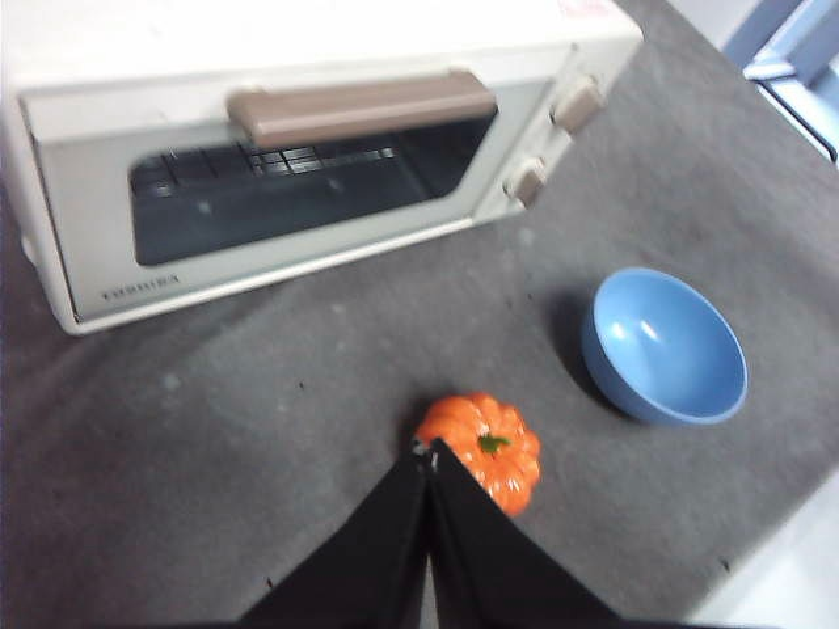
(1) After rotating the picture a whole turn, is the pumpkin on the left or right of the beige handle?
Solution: right
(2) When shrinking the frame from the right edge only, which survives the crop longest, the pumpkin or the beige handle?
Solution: the beige handle
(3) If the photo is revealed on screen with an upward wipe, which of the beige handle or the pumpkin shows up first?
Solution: the pumpkin
